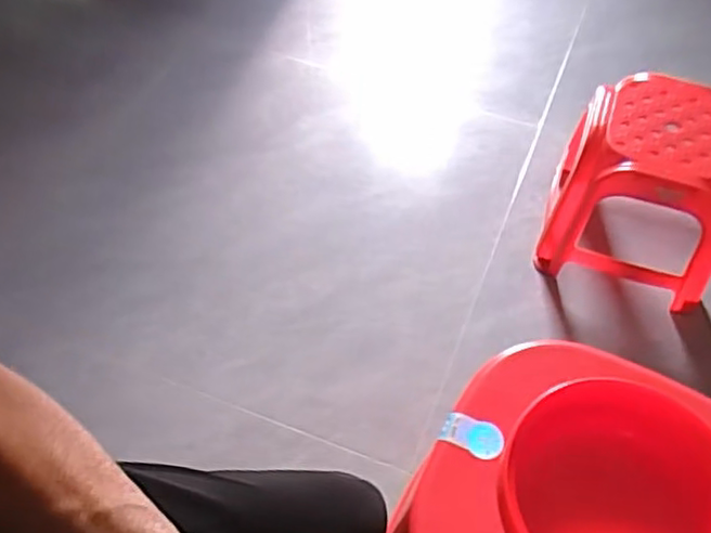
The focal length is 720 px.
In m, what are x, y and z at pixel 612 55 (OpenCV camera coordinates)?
(0.611, -0.500, 1.682)

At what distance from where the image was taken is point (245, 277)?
4.133 ft

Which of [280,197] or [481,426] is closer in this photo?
[481,426]

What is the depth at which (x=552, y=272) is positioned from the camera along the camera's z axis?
1260mm

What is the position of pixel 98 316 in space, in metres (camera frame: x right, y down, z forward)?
(-0.440, 0.087, 1.246)

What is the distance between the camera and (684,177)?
1.050 metres

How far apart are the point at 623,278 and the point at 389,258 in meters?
0.404

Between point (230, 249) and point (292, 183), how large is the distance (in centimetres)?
18.5

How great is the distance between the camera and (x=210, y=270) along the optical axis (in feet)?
4.201

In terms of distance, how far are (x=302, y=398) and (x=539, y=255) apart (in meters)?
0.494

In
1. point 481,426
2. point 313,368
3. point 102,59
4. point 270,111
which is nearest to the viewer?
point 481,426

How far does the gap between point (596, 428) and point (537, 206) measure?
0.862 metres

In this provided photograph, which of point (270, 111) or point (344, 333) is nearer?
point (344, 333)

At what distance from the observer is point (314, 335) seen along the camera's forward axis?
1.177 metres

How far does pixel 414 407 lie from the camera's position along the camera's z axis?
43.25 inches

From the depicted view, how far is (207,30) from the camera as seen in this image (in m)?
1.836

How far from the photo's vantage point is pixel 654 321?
118.2 cm

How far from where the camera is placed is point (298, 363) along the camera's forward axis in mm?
1144

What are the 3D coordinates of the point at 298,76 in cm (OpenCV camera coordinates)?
(-12.3, -41.4, 157.2)

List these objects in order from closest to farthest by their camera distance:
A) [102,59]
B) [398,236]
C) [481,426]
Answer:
1. [481,426]
2. [398,236]
3. [102,59]

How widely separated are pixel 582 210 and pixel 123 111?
1.090 metres

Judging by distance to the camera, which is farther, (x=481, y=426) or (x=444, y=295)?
(x=444, y=295)

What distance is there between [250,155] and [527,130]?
0.581m
